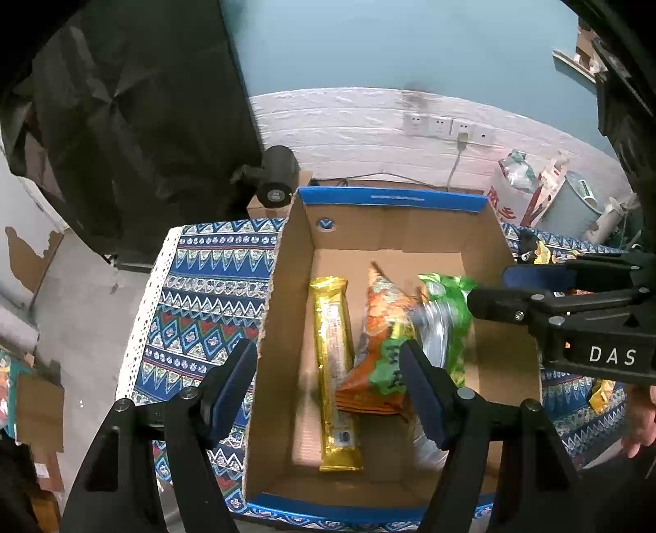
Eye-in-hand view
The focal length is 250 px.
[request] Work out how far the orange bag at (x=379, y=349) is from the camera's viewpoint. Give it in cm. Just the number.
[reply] 21.6
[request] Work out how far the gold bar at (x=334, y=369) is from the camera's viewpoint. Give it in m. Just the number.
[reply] 0.239
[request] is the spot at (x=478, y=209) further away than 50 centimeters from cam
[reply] No.
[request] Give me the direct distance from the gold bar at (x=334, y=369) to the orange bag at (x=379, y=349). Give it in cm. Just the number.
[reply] 5.3
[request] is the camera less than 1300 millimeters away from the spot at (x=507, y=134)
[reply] Yes.
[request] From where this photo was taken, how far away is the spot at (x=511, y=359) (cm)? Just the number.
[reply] 17.7
